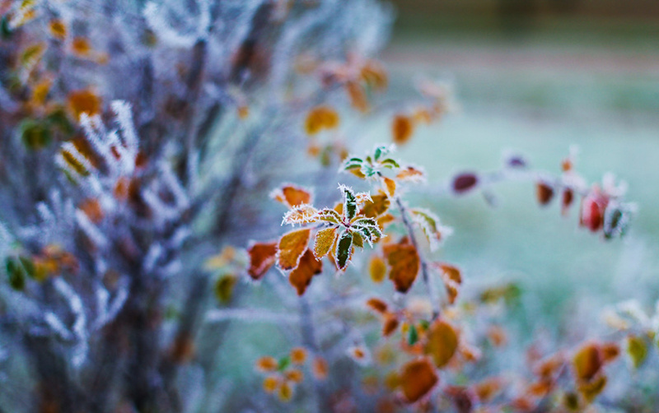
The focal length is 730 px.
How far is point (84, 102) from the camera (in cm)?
44.3
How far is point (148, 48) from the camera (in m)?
0.471
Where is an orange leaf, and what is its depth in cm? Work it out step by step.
Position in the image: (402, 265)
Endpoints: (399, 243), (406, 291)
Size in pixels = √((406 − 399)² + (291 − 243)²) = 49 px
Real size ≈ 2.4 cm
Depth = focal length × real size / size in pixels = 730 × 2.4 / 49 = 35.8 cm
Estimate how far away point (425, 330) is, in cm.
40.0
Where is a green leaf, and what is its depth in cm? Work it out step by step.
Position in the image: (343, 249)
Endpoints: (340, 269), (347, 231)
Size in pixels = √((347 − 340)² + (269 − 231)²) = 39 px
Real size ≈ 1.7 cm
Depth = focal length × real size / size in pixels = 730 × 1.7 / 39 = 31.8 cm
